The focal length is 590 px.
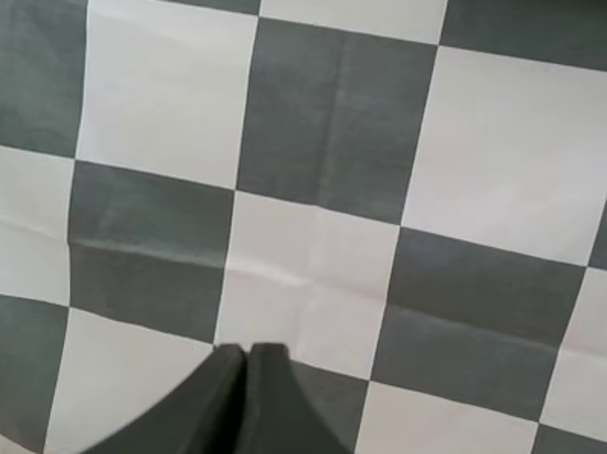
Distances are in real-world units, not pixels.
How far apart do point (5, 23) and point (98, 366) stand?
1.121ft

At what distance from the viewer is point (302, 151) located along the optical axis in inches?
19.97

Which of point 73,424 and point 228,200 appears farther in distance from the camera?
point 73,424

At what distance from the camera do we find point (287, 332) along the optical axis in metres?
0.565

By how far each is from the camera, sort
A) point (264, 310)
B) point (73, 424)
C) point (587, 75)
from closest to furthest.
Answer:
point (587, 75)
point (264, 310)
point (73, 424)

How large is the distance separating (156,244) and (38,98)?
17.3 centimetres

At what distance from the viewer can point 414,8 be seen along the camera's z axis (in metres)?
0.457

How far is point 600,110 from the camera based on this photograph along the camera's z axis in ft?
1.479

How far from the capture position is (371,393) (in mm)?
559

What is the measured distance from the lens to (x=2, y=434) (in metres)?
0.639

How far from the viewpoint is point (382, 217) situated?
1.652ft

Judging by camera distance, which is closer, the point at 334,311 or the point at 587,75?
the point at 587,75

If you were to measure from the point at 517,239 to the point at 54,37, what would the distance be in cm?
44.2

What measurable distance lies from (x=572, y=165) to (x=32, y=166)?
484 mm

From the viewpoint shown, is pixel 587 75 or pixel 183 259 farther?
pixel 183 259

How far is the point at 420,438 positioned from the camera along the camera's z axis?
0.560 meters

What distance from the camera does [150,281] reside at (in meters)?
0.580

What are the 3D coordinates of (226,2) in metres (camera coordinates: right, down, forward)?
(-0.064, -0.187, 0.486)

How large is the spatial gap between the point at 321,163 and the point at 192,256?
6.17 inches

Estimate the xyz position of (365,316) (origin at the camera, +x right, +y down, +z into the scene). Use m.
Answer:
(0.056, 0.080, 0.538)

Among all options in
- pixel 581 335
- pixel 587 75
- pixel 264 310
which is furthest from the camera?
pixel 264 310

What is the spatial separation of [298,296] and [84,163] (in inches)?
9.30

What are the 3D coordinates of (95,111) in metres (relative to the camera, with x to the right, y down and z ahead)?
(-0.191, -0.106, 0.543)
